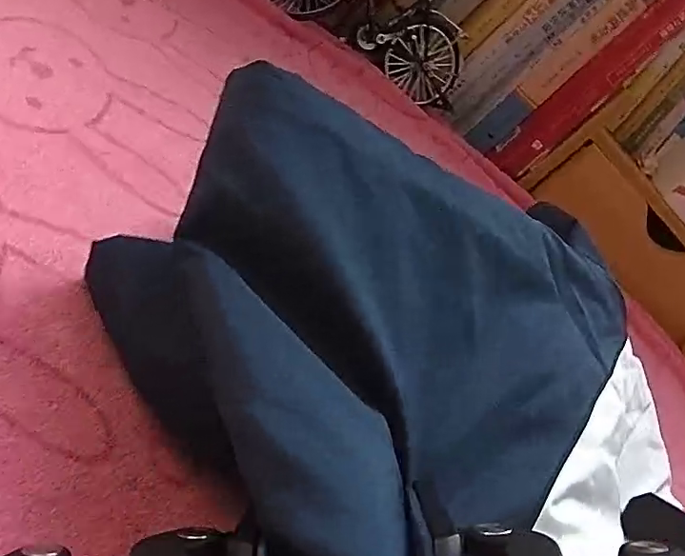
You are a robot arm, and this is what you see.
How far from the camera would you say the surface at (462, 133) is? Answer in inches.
22.0 in
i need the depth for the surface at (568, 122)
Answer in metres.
0.526 m
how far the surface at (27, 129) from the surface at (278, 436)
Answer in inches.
5.4 in
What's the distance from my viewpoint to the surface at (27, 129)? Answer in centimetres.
20.4 cm
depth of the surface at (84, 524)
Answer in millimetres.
139 mm
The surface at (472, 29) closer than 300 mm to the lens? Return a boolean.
False
